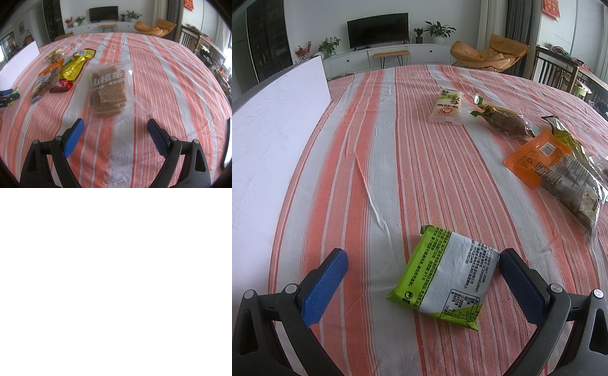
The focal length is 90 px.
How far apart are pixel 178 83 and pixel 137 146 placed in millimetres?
154

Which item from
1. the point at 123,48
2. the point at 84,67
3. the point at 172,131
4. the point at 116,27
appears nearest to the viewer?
the point at 172,131

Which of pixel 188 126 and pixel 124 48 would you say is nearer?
pixel 188 126

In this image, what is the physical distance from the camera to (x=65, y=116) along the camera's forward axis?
0.111 meters

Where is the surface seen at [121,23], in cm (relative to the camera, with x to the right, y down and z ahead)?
(17.3, -198.7, 185.2)

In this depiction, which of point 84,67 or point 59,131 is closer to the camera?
point 59,131

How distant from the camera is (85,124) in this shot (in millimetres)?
104

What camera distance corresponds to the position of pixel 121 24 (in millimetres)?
1863

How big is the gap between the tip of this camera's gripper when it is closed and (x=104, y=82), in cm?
5.9

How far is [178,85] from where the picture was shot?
0.149 meters

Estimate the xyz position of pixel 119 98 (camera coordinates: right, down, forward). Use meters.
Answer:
(0.005, 0.003, 0.114)

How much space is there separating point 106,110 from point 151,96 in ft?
0.239

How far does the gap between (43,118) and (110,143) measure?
11.5 centimetres

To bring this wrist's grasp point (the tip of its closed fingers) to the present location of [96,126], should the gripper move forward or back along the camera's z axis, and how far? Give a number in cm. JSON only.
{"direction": "back", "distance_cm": 2.6}

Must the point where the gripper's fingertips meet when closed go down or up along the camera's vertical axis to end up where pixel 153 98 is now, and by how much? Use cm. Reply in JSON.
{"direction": "up", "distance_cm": 3.3}

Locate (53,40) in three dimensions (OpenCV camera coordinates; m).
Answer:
(-2.244, -2.071, 2.220)

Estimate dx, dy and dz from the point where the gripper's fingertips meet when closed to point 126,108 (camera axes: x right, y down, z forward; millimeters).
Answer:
(14, -20, -11)

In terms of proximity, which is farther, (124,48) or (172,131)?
(124,48)

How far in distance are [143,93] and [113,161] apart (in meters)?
0.106

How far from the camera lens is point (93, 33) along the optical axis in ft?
6.906

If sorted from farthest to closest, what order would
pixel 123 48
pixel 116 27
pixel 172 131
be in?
pixel 116 27 → pixel 123 48 → pixel 172 131

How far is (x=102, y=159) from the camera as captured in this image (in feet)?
0.260

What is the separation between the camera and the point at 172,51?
0.894 feet

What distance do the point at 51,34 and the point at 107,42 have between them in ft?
11.553

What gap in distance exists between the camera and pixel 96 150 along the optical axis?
3.34 inches

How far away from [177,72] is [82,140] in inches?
9.67

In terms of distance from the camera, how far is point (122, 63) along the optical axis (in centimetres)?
19.3
